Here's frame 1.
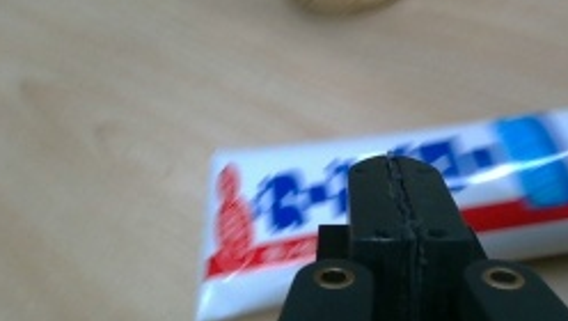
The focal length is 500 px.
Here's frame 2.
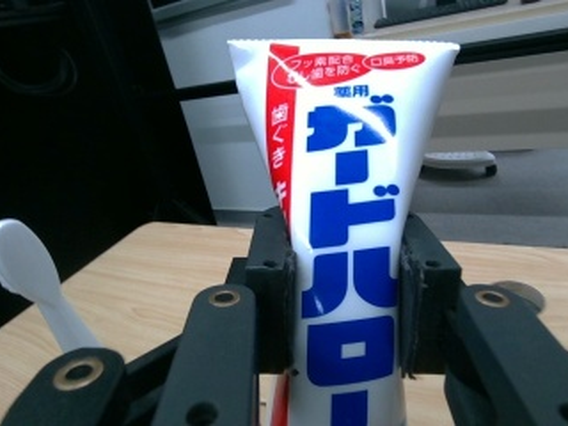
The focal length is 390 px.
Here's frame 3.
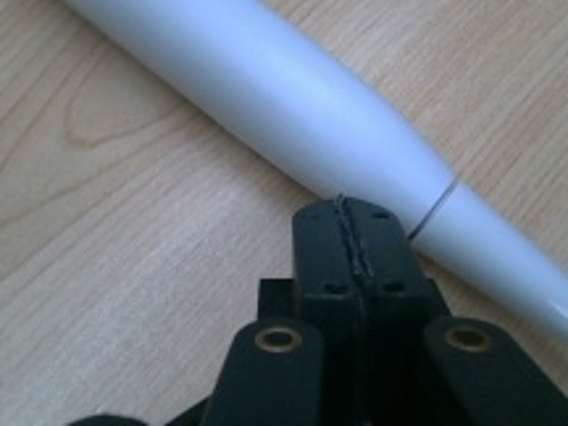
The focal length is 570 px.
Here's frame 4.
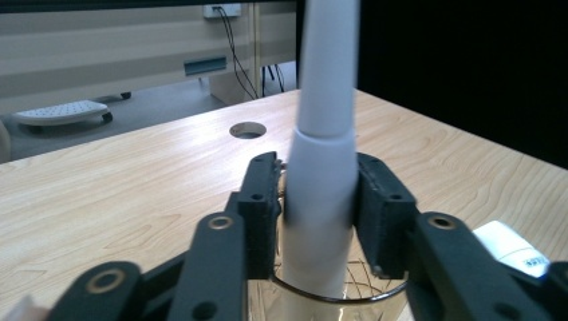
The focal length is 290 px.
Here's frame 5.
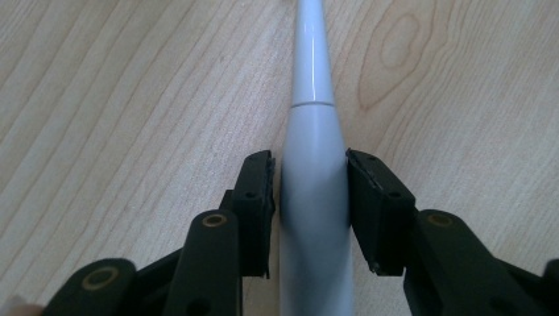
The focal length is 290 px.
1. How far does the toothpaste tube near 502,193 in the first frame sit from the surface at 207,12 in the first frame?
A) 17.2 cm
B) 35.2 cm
A) 17.2 cm
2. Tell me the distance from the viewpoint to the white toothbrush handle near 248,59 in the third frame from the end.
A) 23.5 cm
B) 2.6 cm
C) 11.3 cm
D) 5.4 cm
C) 11.3 cm
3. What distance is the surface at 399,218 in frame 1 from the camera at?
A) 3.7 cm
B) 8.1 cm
B) 8.1 cm
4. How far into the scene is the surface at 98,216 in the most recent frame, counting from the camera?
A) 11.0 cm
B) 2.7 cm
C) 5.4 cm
A) 11.0 cm
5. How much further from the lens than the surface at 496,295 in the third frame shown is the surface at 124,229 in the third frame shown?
2.2 cm
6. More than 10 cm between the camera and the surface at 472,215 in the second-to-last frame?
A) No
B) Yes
B) Yes
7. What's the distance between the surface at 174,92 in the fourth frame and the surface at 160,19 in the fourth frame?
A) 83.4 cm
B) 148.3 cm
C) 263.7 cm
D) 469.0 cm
A) 83.4 cm
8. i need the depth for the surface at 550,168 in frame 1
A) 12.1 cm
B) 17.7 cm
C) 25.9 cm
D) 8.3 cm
A) 12.1 cm
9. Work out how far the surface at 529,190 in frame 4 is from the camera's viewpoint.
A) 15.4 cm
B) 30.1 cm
B) 30.1 cm
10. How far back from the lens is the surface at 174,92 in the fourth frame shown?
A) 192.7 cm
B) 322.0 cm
A) 192.7 cm
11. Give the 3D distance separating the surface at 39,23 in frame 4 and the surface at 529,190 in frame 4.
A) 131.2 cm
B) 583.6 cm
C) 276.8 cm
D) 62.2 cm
A) 131.2 cm
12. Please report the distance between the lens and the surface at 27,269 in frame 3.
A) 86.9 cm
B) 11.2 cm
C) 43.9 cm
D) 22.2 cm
B) 11.2 cm
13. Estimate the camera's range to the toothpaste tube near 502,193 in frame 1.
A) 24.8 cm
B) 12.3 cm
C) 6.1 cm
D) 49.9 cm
B) 12.3 cm
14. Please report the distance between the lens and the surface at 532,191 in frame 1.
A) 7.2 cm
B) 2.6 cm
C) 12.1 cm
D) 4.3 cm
C) 12.1 cm
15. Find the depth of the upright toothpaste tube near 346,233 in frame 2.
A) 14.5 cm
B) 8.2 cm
B) 8.2 cm
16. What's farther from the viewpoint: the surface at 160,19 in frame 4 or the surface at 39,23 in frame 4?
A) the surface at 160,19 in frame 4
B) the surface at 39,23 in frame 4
A) the surface at 160,19 in frame 4
